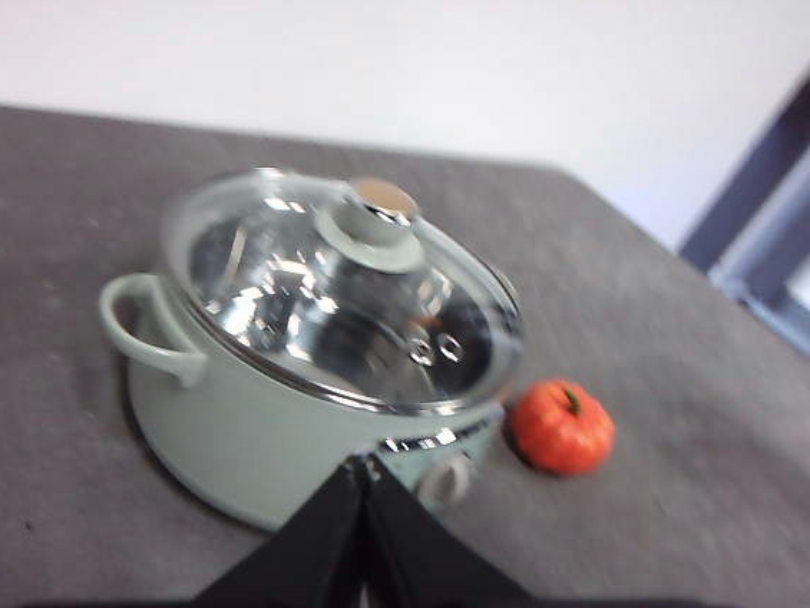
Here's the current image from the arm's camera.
### how far away is the pot @ x=267, y=266 from the camera in this shot
I need it in centimeters. Round it. Tell me briefly.
About 49 centimetres from the camera.

### how far away is the orange pumpkin @ x=562, y=429 from the camera in this shot
I need it in centimeters. Round it. Tell me briefly.
About 52 centimetres from the camera.

### What width must the gripper clear to close on the orange pumpkin @ x=562, y=429 (centimeters)? Round it. Tell me briefly.
Looks like 8 centimetres.

